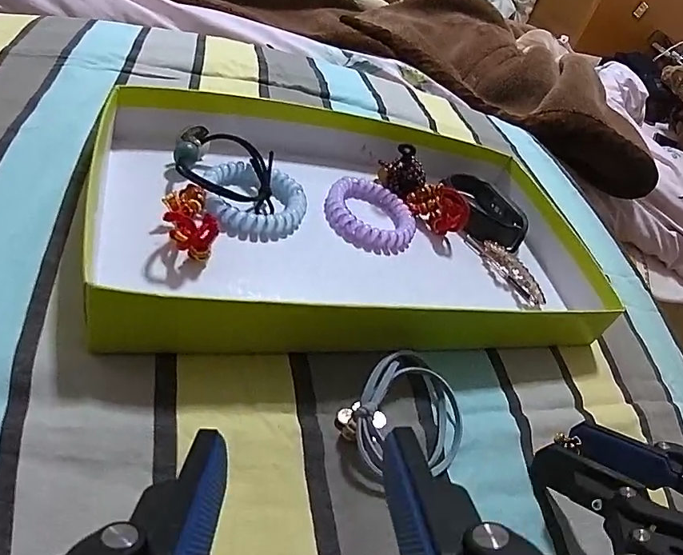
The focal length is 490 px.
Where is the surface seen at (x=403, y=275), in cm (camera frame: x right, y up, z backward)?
(3.1, 0.1, -24.9)

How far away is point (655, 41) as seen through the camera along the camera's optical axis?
5.448ft

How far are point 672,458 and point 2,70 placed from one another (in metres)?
0.461

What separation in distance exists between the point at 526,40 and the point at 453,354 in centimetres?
99.4

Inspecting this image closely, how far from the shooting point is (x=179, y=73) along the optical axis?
329mm

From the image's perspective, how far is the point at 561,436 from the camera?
214 mm

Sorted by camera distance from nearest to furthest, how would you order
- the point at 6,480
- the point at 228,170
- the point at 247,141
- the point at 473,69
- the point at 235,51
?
the point at 6,480, the point at 228,170, the point at 247,141, the point at 235,51, the point at 473,69

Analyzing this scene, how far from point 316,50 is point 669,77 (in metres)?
1.384

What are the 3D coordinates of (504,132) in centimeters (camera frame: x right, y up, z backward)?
(17.6, 15.8, -49.6)

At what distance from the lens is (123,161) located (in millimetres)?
236

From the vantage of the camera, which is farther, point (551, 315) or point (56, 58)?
point (56, 58)

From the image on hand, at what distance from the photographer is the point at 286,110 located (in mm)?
276

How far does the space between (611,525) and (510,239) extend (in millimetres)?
191

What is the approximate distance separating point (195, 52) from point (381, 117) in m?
0.161

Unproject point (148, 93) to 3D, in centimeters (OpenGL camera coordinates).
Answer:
(-10.2, 10.2, -23.9)

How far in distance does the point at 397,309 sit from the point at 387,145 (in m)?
0.165

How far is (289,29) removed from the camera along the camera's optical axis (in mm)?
666

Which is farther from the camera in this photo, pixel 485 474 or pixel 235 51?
pixel 235 51

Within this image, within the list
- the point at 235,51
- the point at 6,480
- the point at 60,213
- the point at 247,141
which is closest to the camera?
the point at 6,480

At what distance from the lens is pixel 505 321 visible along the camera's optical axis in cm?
21.6

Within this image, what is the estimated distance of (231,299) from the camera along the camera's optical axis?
0.155m

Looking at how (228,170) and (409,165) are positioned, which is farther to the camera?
(409,165)

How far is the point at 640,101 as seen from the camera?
106.0 cm
